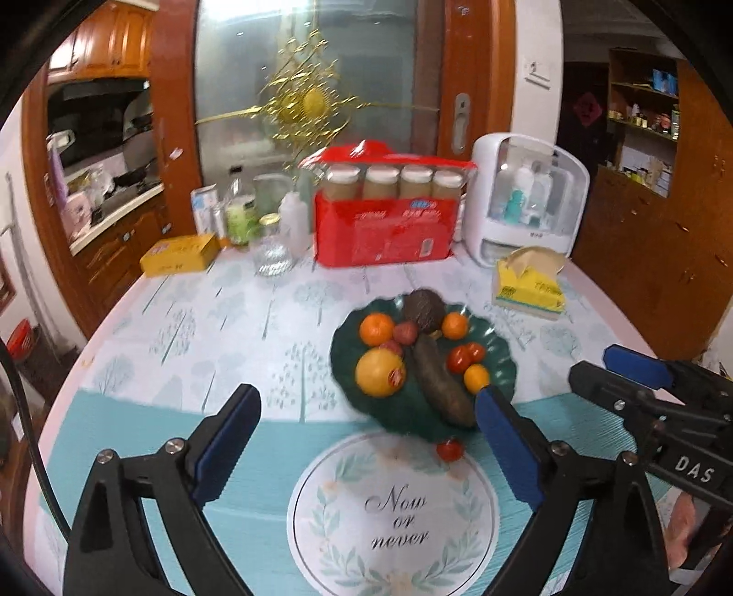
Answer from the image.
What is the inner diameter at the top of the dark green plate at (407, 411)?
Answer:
22.5cm
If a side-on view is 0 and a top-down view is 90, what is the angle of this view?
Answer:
36°
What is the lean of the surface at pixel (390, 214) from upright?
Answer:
6°
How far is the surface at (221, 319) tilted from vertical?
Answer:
90°
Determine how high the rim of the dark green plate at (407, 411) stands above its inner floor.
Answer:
1.9cm
